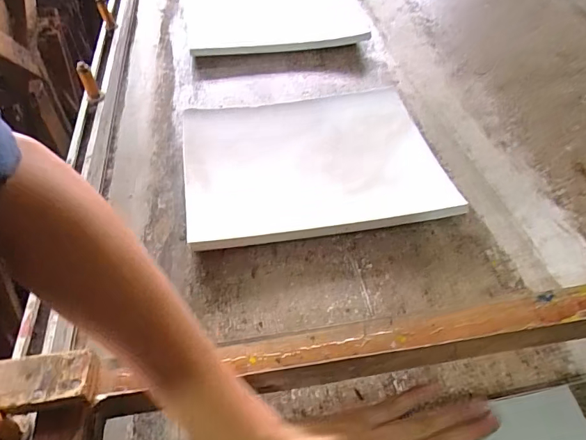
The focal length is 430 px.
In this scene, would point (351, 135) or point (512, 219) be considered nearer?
point (512, 219)

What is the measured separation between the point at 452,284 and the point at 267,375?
7.49 inches

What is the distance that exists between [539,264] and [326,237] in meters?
0.196

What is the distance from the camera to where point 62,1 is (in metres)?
1.779

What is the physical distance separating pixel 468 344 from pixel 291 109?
342 mm

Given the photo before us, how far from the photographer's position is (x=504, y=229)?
424 mm

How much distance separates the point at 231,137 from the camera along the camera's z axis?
0.496 m

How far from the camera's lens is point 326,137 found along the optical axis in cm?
49.7

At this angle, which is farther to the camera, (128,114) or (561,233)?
(128,114)

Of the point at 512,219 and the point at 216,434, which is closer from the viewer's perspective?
the point at 216,434

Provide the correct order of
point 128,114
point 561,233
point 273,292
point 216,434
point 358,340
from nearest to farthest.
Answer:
point 216,434
point 358,340
point 273,292
point 561,233
point 128,114

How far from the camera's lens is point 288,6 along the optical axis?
103.3cm

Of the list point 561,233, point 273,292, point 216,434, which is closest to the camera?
point 216,434

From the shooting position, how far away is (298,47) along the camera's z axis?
636 millimetres

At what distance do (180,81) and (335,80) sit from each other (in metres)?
0.214

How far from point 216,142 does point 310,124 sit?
11.2 cm

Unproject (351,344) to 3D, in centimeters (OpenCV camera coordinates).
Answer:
(4.0, 8.5, 29.5)

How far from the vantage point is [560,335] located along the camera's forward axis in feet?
1.044

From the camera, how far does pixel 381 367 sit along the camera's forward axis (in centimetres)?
30.8

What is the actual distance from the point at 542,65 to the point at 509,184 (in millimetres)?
273

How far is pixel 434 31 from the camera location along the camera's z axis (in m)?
0.698

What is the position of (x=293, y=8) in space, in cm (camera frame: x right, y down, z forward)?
(0.1, -51.4, 105.0)

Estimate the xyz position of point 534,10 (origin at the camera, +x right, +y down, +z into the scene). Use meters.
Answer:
(0.430, -0.372, 0.769)
